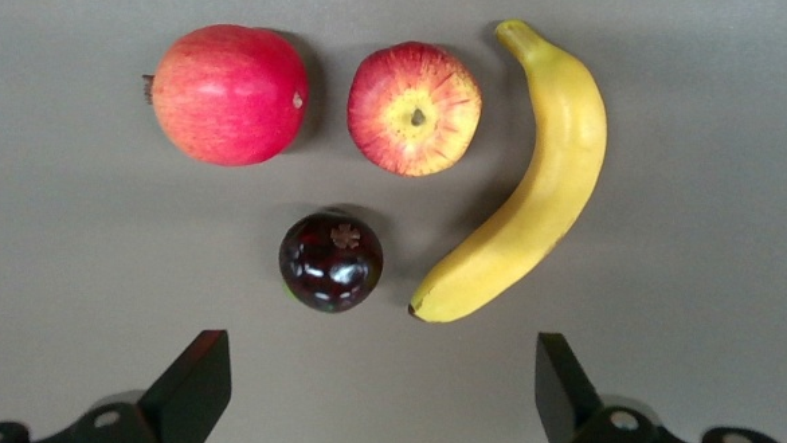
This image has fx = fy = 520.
Operator: left or right of the jaws: the banana
Robot: right
Operator: Say whether the apple at pixel (415, 101) is left of the gripper.
Robot: nope
Operator: What's the left-right separation from the fingertips to the bright red fruit at pixel (230, 87)? Give it in millimeters. No need to be exact. Count right as positive.
Robot: -79
Operator: In which lateral direction, left or right, does the dark fruit at pixel (332, 258) sit relative to the gripper?
Robot: left
